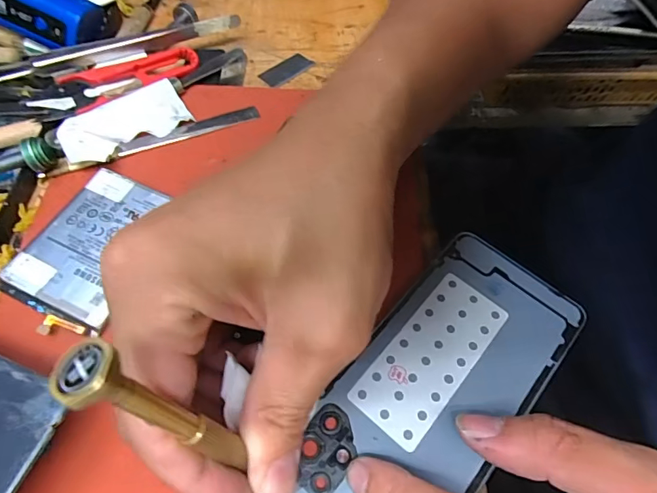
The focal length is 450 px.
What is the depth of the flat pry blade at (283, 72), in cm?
31.5
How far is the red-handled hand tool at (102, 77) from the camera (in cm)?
27.6
